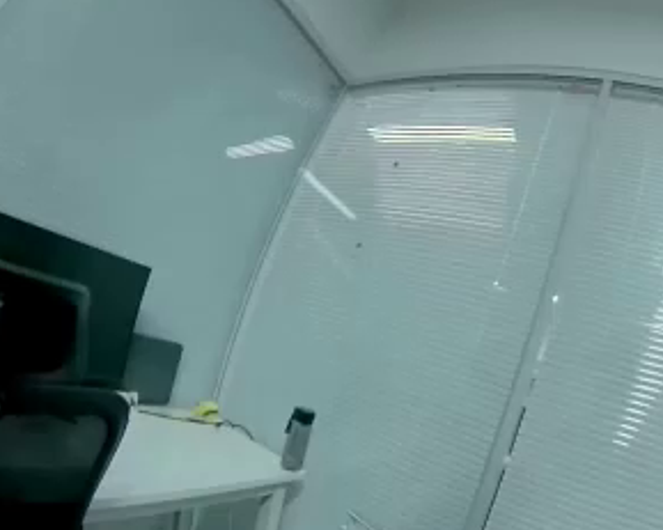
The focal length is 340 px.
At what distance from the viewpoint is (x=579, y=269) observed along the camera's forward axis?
0.810 meters

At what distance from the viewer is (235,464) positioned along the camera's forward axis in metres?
0.888

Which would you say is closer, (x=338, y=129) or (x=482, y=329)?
(x=482, y=329)

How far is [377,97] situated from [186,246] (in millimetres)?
1036

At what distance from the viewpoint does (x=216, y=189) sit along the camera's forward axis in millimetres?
1361

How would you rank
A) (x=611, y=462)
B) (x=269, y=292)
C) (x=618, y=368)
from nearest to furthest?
(x=611, y=462) → (x=618, y=368) → (x=269, y=292)

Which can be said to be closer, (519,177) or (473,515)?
(473,515)

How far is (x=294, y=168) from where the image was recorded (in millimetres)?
1584

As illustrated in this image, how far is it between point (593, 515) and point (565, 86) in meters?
1.454

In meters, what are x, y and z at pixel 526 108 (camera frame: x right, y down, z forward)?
(0.645, -0.616, 1.151)

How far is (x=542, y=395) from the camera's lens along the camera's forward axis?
73.1 cm

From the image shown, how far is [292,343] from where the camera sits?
1362 mm

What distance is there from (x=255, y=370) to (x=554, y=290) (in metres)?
1.172

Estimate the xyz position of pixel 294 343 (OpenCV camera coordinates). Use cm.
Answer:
(-14.7, 29.0, 135.4)

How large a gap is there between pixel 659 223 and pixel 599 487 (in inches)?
30.49

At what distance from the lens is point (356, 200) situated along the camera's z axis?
1.436 meters

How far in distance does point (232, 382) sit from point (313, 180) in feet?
3.084

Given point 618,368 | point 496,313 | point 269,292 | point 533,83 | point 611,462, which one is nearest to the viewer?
point 611,462

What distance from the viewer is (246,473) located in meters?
0.853

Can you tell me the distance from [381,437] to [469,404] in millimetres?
306

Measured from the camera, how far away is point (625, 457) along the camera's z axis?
1.736 feet

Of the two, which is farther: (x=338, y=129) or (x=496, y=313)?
(x=338, y=129)

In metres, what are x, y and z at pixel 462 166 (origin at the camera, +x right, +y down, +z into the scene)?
(0.433, -0.368, 1.202)
